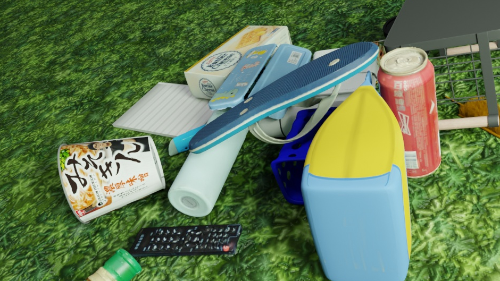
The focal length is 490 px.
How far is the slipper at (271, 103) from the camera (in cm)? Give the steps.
Edge pixels: (190, 141), (378, 46)
Actual size across the line of sight ≈ 28.4 cm
Size in the image = √((378 − 190)² + (141 − 46)²) = 211 px
Distance = focal length × actual size / size in the image = 490 × 28.4 / 211 = 66.0 cm
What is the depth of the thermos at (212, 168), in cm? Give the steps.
Edge pixels: (241, 130), (200, 217)
Actual size across the line of sight ≈ 14.6 cm
Size in the image = √((241 − 200)² + (217 − 130)²) = 96 px
Distance = focal length × actual size / size in the image = 490 × 14.6 / 96 = 74.5 cm
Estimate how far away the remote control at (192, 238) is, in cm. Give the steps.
Edge pixels: (133, 241), (238, 239)
Actual size across the line of sight ≈ 14.0 cm
Size in the image = √((238 − 133)² + (241 − 239)²) = 105 px
Distance = focal length × actual size / size in the image = 490 × 14.0 / 105 = 65.3 cm
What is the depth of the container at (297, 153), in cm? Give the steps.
Edge pixels: (331, 107), (298, 204)
Actual size across the line of sight ≈ 14.2 cm
Size in the image = √((331 − 298)² + (204 − 107)²) = 102 px
Distance = focal length × actual size / size in the image = 490 × 14.2 / 102 = 68.2 cm
